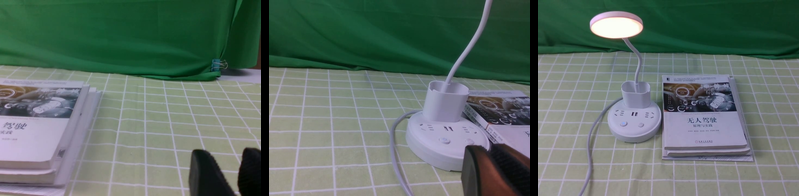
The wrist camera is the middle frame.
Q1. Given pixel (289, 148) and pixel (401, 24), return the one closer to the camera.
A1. Pixel (289, 148)

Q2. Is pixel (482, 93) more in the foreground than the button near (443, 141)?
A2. No

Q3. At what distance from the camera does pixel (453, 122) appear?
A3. 43.0 cm

